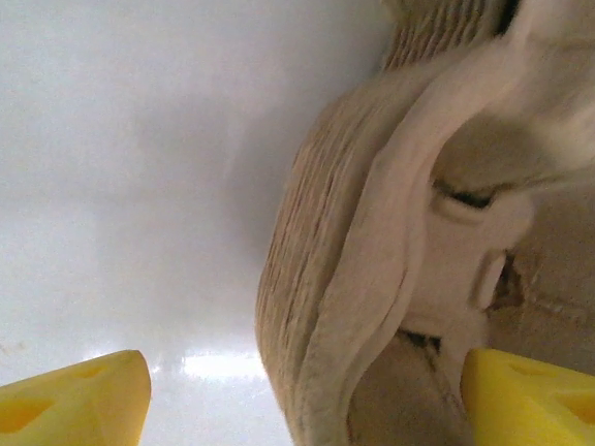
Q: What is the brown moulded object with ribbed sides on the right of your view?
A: A pulp cup carrier
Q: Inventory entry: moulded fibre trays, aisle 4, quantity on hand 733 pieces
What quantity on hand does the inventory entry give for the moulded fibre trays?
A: The entry gives 733 pieces on hand.
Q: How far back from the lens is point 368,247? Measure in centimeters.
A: ~7.9 cm
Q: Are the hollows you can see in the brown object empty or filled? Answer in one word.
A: Empty
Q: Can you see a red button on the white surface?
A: No, there's no red button.
